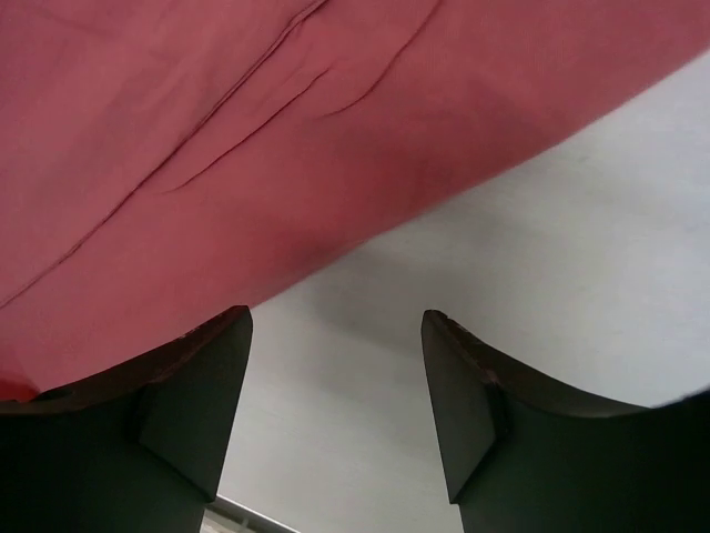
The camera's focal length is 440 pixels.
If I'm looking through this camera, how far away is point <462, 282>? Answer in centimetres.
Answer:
~17.6 centimetres.
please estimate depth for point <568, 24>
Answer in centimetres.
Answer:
~12.6 centimetres.
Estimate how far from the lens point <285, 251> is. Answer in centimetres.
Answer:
~19.5 centimetres.
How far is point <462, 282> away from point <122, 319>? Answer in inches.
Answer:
~7.7 inches.
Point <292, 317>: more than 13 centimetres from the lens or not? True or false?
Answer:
True.
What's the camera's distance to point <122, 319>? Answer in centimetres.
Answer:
~25.1 centimetres.
